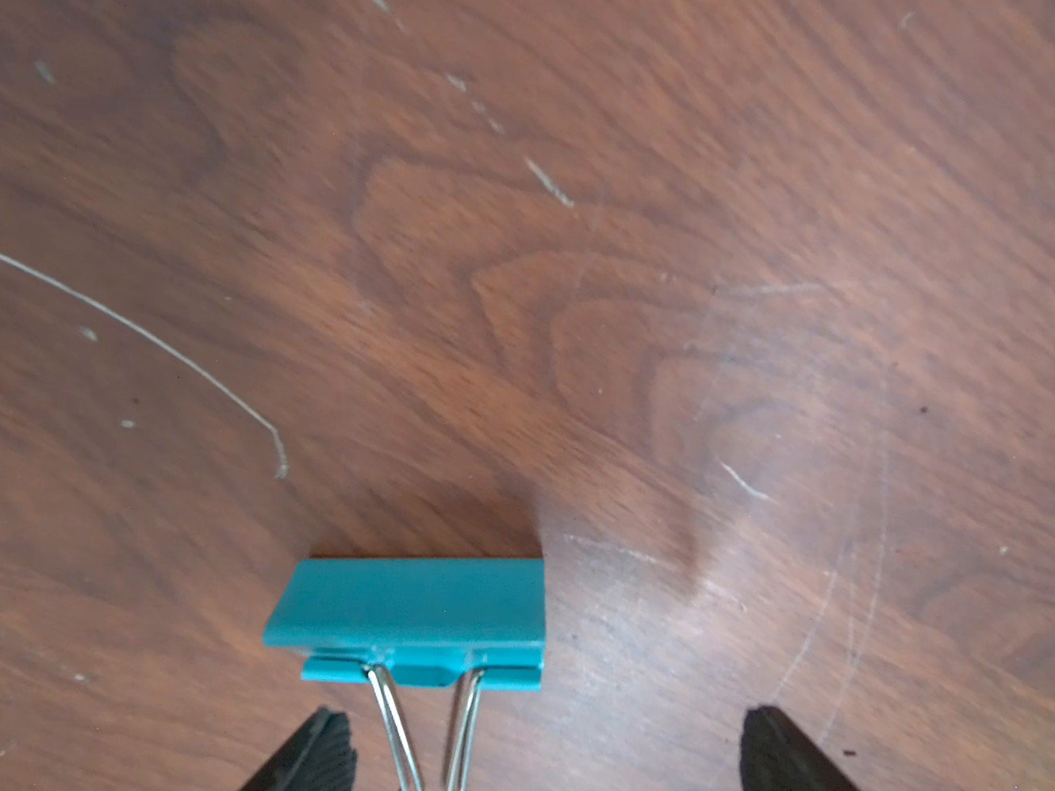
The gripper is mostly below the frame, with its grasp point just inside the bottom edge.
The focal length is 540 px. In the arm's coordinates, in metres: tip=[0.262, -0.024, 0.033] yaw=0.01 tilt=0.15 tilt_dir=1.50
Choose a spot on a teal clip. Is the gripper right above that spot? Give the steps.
Teal clip: pixel (413, 615)
Spot straight below the gripper: (553, 645)
Error right in the picture ≈ -0.026 m
Error up in the picture ≈ 0.018 m
Picture right, in the arm's axes = (cos(yaw), sin(yaw)) = (cos(0.01), sin(0.01)) = (1.000, 0.010)
Picture up, in the arm's axes = (-sin(yaw), cos(yaw)) = (-0.010, 1.000)
Move = error right × picture right + error up × picture up = -0.026 × (1.000, 0.010) + 0.018 × (-0.010, 1.000) = (-0.026, 0.018) m
Target = tip + move = (0.262, -0.024) + (-0.026, 0.018) = (0.236, -0.006) m
Length of the move = √((-0.026)² + 0.018²) = 0.032 m
Lined up (within 0.02 m)? 0.032 ≥ 0.02, so no
